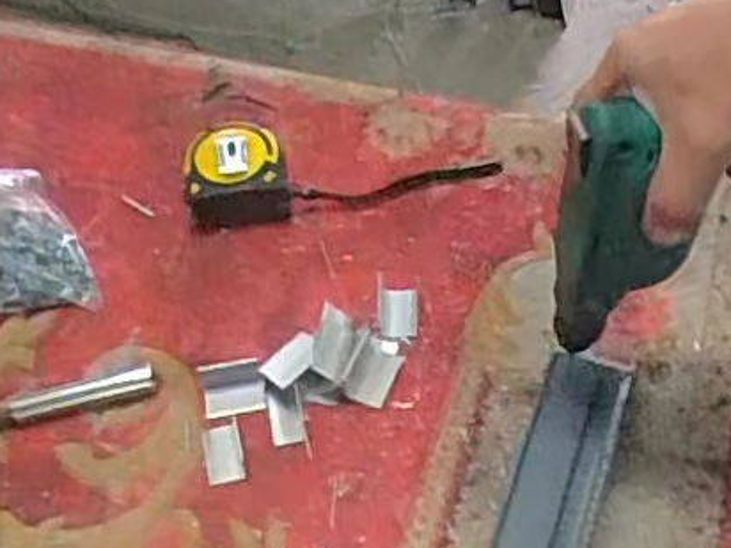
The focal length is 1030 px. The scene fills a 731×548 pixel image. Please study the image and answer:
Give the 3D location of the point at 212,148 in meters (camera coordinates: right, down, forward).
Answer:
(-0.114, -0.094, 0.762)

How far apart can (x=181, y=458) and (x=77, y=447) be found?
0.234ft

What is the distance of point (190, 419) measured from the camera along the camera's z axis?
0.68 meters

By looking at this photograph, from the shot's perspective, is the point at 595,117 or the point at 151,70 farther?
the point at 151,70

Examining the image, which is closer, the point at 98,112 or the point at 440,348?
the point at 440,348

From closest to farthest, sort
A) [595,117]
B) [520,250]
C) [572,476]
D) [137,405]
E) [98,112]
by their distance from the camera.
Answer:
1. [595,117]
2. [572,476]
3. [137,405]
4. [520,250]
5. [98,112]

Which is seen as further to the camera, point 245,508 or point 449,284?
point 449,284

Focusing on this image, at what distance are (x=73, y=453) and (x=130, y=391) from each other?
54 millimetres

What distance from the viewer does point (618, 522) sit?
60.8 cm

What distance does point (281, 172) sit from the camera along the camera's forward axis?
754 millimetres

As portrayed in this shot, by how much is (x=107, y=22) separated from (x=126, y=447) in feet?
4.82

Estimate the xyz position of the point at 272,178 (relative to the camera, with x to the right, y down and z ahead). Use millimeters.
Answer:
(-69, -70, 755)

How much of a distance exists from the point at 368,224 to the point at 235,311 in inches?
4.69

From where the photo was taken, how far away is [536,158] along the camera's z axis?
2.612ft

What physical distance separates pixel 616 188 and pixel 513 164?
316 mm

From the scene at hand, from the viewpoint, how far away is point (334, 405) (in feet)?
2.22

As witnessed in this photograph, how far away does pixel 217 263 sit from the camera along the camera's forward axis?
74.8 cm

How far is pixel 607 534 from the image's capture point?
1.977 feet

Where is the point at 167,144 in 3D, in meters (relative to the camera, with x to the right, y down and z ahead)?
(-0.160, -0.105, 0.825)

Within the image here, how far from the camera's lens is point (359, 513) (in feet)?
2.08

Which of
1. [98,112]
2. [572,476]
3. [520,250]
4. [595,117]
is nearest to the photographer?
[595,117]

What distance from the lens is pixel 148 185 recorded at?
80.6 cm

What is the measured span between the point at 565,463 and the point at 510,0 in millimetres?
1721
